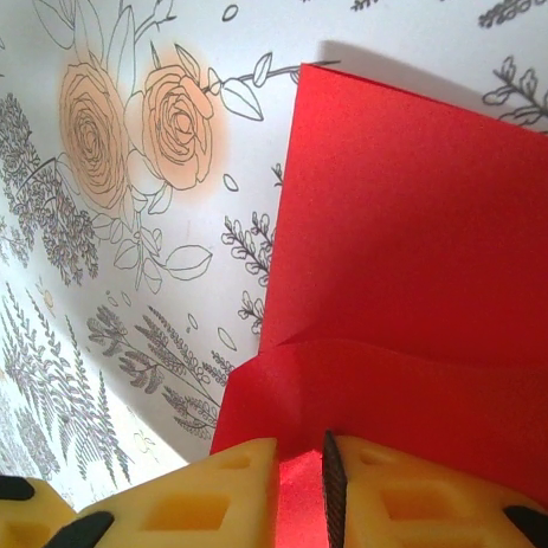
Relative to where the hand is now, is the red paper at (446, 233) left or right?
Easy: right.
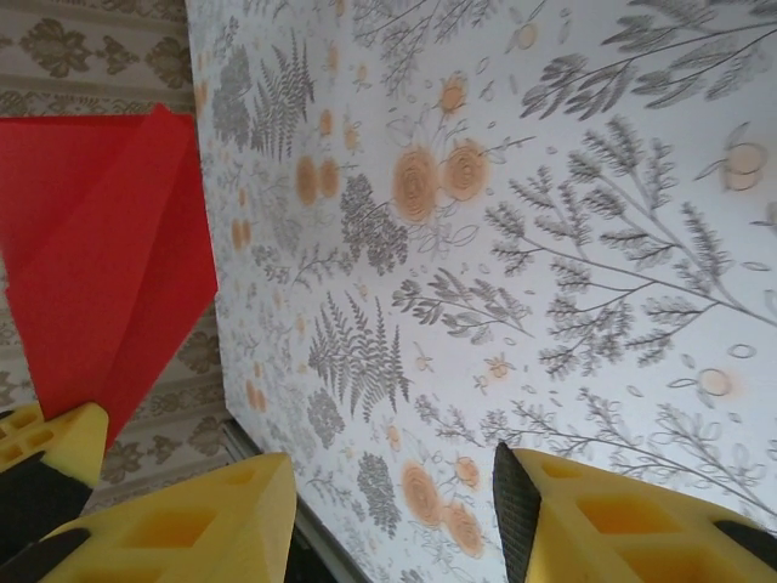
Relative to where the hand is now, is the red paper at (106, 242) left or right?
Easy: left.
